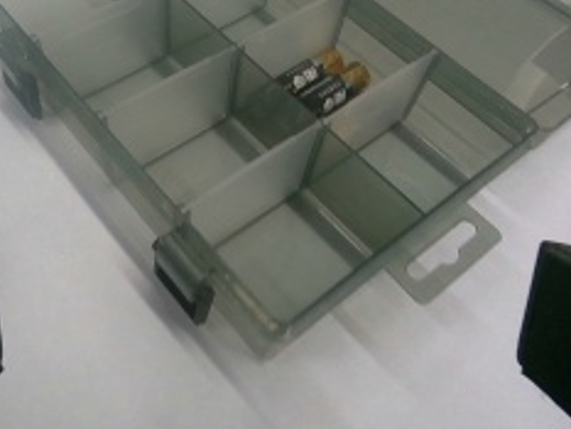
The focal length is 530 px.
### How far back from the lens is pixel (6, 268)?
0.19 meters

### Could you estimate how far pixel (204, 140) is from the camera?
0.23 meters

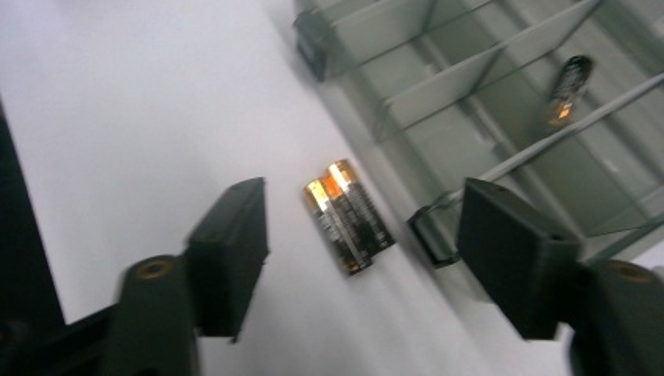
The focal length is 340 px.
### How far back from the lens is the batteries near (350, 213)?
0.16 meters

### Could you estimate how far pixel (301, 160) is from the camera?
0.19 meters

